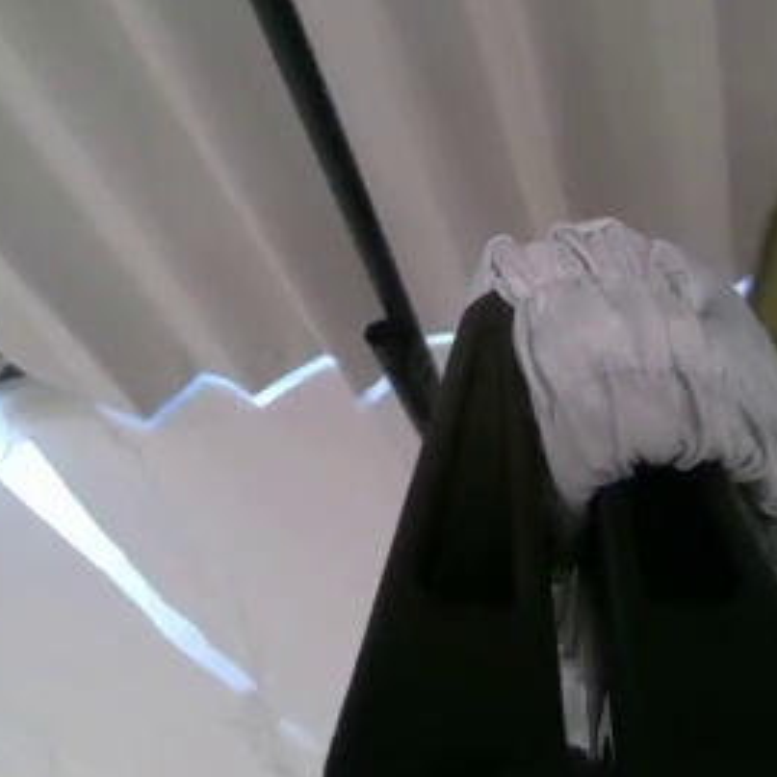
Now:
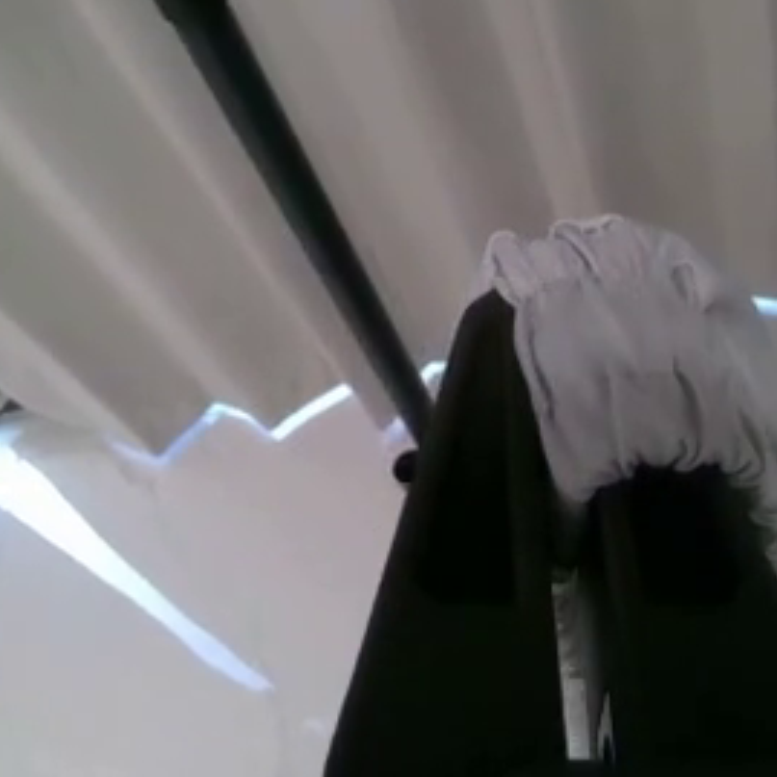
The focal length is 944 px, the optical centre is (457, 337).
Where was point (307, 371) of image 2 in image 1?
[291, 340]
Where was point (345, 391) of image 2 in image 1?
[328, 361]
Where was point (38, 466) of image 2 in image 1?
[28, 432]
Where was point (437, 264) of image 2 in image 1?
[417, 241]
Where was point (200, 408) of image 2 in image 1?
[188, 376]
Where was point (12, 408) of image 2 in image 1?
[10, 375]
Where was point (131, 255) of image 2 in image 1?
[132, 218]
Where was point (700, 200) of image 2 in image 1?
[655, 185]
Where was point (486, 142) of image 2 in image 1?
[461, 120]
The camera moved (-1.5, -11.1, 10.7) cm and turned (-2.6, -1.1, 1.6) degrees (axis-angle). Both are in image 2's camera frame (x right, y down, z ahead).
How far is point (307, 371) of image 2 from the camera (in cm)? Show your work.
Same point in image 1: (291, 340)
Lens distortion: small
Without the rotation = (291, 340) rotated by (2.6, 1.1, -1.6) degrees = (309, 302)
Disparity in y = 302 − 371 = -69 px
Pixels from centre = 302 − 337 = -35 px
Depth = (focal length × move down − pixels from centre × move ahead) / disparity = (944 × (-11.1) − (-35) × 10.7) / (-69) = (-10478.4 − (-374.5)) / (-69) = -10103.9 / (-69) = 146.4 cm
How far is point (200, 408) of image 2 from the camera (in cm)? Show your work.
Same point in image 1: (188, 376)
Lens distortion: small
Without the rotation = (188, 376) rotated by (2.6, 1.1, -1.6) degrees = (208, 340)
Disparity in y = 340 − 408 = -68 px
Pixels from centre = 340 − 337 = 3 px
Depth = (focal length × move down − pixels from centre × move ahead) / disparity = (944 × (-11.1) − 3 × 10.7) / (-68) = (-10478.4 − 32.1) / (-68) = -10510.5 / (-68) = 154.6 cm
